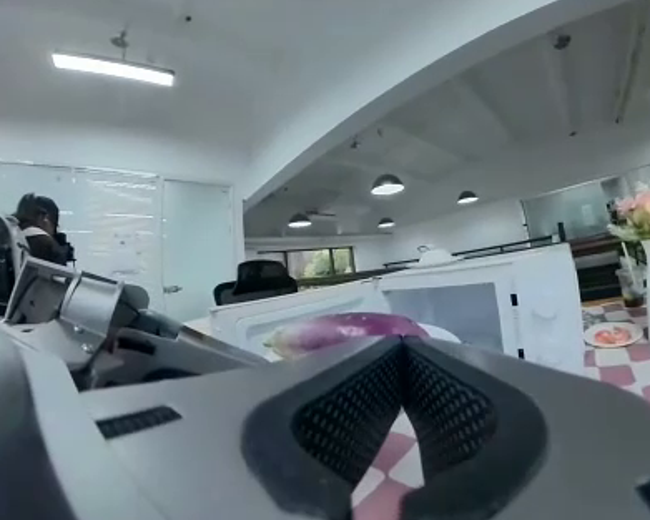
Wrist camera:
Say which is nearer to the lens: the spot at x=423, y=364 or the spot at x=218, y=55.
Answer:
The spot at x=423, y=364.
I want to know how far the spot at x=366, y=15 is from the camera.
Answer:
About 1.46m.
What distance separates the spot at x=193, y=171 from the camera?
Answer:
About 3.21m.
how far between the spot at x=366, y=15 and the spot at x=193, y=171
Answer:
About 2.77m.
